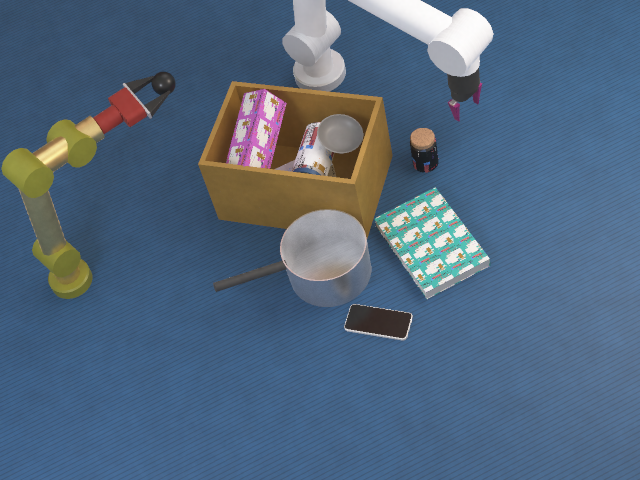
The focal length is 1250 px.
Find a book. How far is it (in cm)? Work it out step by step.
Position in the image: (432, 243)
Edge pixels: (402, 262), (461, 221)
Span in pixels = sqrt((461 - 402)**2 + (262 - 221)**2) = 72 px
Real span ~ 17.4 cm
Depth = focal length * real span / span in pixels = 1250 * 17.4 / 72 = 302.1 cm
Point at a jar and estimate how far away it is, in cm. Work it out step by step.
Position in the image: (424, 150)
Edge pixels: (420, 128), (427, 171)
Span in pixels = sqrt((427 - 420)**2 + (171 - 128)**2) = 44 px
Real span ~ 11.1 cm
Depth = focal length * real span / span in pixels = 1250 * 11.1 / 44 = 315.3 cm
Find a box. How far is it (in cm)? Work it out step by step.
Position in the image: (256, 130)
Edge pixels: (247, 165), (266, 90)
Span in pixels = sqrt((266 - 247)**2 + (165 - 90)**2) = 77 px
Real span ~ 19.1 cm
Depth = focal length * real span / span in pixels = 1250 * 19.1 / 77 = 310.1 cm
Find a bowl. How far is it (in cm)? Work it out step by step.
Position in the image: (340, 133)
Edge pixels: (317, 134), (362, 134)
Span in pixels = 362 - 317 = 45 px
Real span ~ 10.7 cm
Depth = focal length * real span / span in pixels = 1250 * 10.7 / 45 = 297.2 cm
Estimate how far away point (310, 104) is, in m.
3.03
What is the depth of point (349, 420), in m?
2.72
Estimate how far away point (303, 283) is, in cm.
283.8
